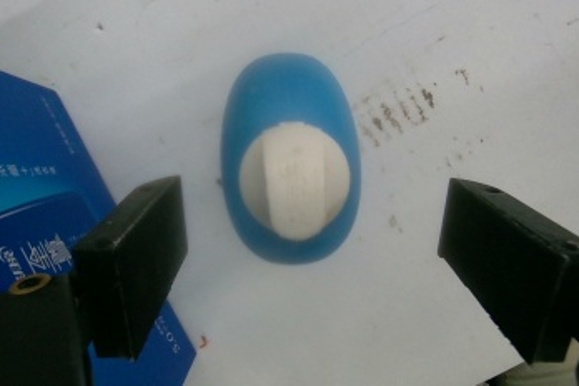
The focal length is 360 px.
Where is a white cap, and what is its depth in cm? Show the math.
Pixel: (296, 180)
Endpoints: (255, 217), (333, 139)
Span in the image = sqrt((333 - 255)^2 + (217 - 139)^2) = 110 px
Actual span: about 3.2 cm
Depth = focal length * actual span / span in the image = 360 * 3.2 / 110 = 10.5 cm
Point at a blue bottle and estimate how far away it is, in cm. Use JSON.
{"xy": [291, 157], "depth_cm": 9.9}
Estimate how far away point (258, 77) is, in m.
0.13
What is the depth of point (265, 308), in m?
0.30
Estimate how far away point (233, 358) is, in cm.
30.5
